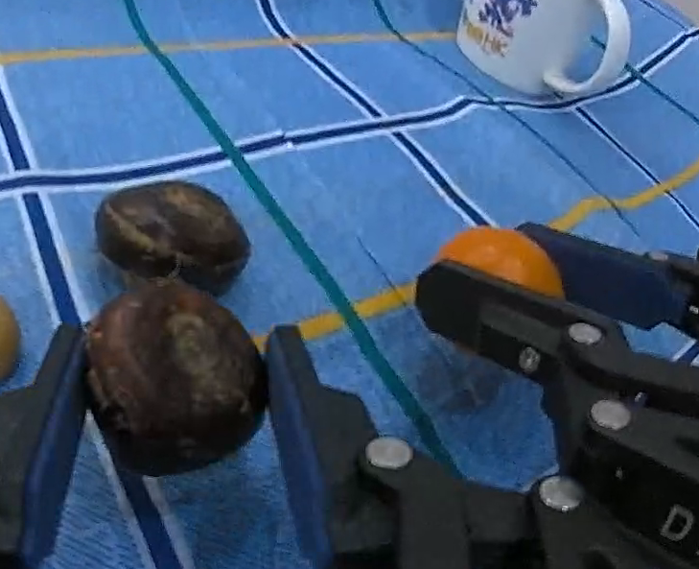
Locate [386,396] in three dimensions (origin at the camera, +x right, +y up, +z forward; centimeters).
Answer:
(1.1, -3.2, 16.5)

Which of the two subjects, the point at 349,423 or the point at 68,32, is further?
the point at 68,32

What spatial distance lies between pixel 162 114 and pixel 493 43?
0.656ft

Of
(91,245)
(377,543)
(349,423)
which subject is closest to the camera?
(377,543)

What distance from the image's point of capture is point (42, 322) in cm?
14.4

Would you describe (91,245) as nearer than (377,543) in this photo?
No

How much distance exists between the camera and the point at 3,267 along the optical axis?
0.15 m

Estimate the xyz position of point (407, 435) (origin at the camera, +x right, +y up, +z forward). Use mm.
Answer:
(18, -41, 159)

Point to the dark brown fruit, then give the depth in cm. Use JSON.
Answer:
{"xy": [175, 378], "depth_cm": 10.3}

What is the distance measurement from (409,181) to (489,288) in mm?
105

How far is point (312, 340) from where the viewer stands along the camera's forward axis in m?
0.17

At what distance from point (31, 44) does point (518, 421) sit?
242mm

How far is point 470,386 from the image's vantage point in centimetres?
17.5

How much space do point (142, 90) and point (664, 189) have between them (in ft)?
0.92

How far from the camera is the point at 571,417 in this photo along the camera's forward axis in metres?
0.09

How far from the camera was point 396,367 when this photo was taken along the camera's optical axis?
0.17 m

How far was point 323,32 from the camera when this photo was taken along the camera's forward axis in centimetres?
30.0

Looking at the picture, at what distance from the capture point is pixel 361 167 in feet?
0.74
